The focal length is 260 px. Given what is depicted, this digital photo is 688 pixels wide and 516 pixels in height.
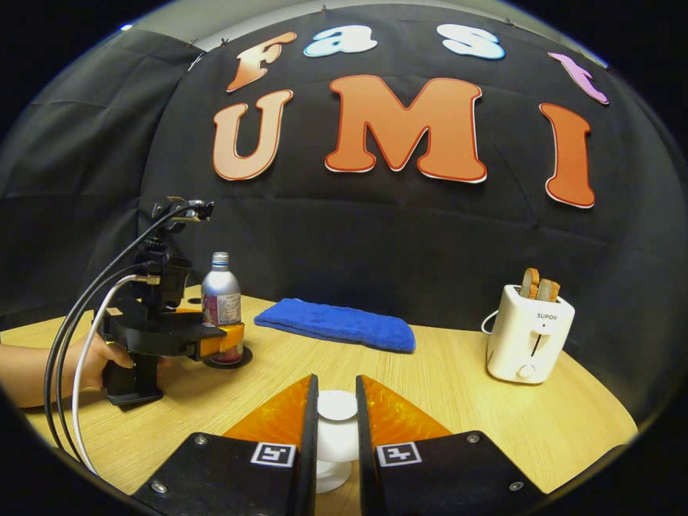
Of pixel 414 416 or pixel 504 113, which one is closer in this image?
pixel 414 416

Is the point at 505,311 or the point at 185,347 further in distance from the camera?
the point at 505,311

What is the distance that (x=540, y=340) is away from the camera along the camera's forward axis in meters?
0.280

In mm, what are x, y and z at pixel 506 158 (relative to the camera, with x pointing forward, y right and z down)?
(416, 355, -250)

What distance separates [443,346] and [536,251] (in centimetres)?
33.1

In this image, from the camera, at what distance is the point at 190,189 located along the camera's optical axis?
69.9cm

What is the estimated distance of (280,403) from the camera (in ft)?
0.339

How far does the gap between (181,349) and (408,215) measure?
1.668 feet

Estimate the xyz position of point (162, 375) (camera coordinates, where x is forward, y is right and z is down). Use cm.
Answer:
(27.0, -28.4, 20.5)

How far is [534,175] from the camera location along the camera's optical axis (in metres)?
0.397

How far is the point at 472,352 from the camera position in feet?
1.507

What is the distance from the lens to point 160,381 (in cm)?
25.3

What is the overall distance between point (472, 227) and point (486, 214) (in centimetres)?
4.7

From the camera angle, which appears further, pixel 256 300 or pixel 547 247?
pixel 256 300

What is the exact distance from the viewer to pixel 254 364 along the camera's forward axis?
365 mm

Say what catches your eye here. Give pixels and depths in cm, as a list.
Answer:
- teacup lid (337,405): 11.0 cm

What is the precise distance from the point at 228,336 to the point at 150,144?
41.61 inches

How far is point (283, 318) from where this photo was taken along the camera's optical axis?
53.0cm
